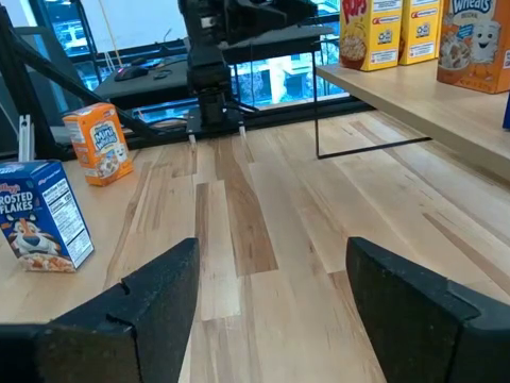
From where this photo was taken, how far away is the orange box at (92, 122)? Use centimetres.
Somewhere near 55.4 centimetres.
Quick check: the orange box at (92, 122) wider than 10 centimetres?
no
teleop here, will the blue box at (27, 192) fit between the pads at 10 centimetres open?
yes
how long the orange box at (92, 122) is? Use centimetres.
It's 12.9 centimetres long.
Where along the depth axis is the yellow box at (369, 16), counting from the camera? Use centimetres.
I'd estimate 39.4 centimetres.
Please tell me how long the blue box at (27, 192) is. Use centimetres.
12.9 centimetres.
